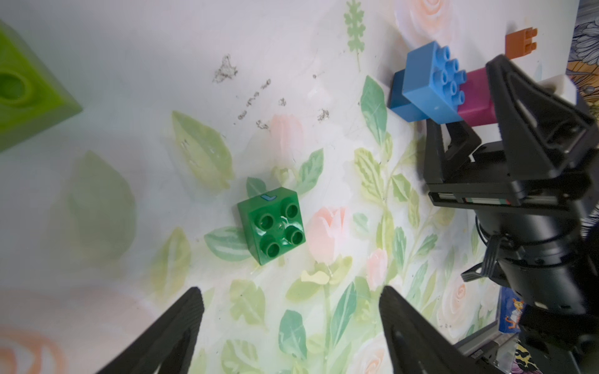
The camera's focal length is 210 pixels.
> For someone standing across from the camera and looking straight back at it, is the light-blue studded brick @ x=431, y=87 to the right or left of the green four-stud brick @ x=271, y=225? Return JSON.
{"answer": "left"}
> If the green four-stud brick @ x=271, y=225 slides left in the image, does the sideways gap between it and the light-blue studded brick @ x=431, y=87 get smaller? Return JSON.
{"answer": "no"}
